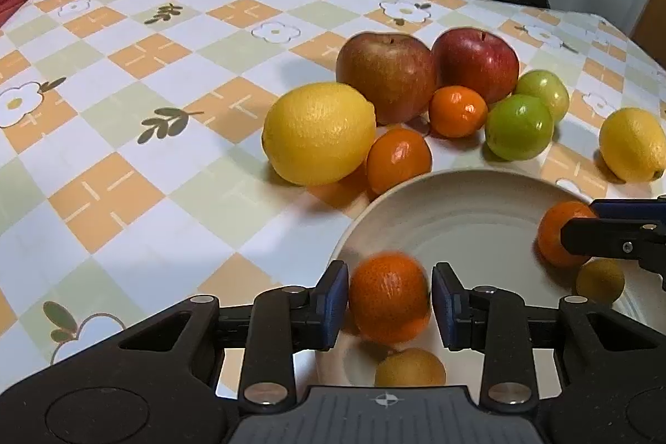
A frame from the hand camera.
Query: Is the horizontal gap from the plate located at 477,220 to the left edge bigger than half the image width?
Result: yes
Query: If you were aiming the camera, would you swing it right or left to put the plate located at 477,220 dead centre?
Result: right
